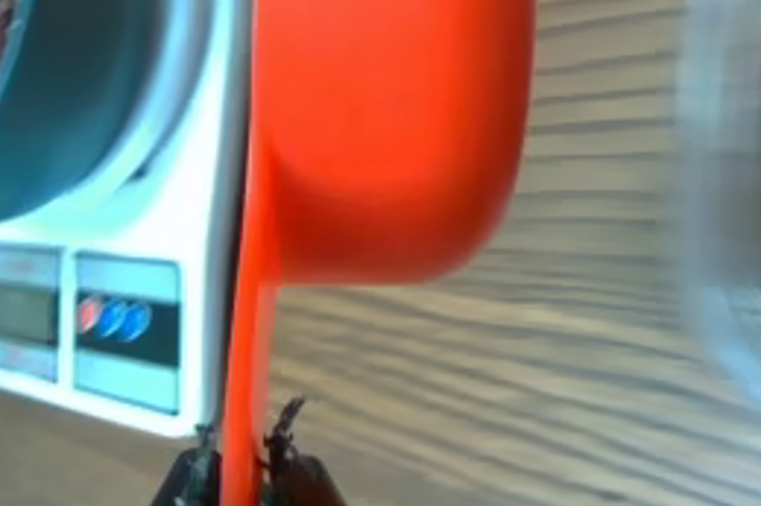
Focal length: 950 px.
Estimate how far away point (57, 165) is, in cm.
32.5
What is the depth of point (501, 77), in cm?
9.7
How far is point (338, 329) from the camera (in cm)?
31.4
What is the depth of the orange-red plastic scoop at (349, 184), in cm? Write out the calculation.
True size ≈ 2.8 cm
Opposite edges: (246, 177), (506, 195)
Size in pixels = √((506 − 246)² + (195 − 177)²) = 261 px
Depth = focal length × true size / size in pixels = 950 × 2.8 / 261 = 10.2 cm
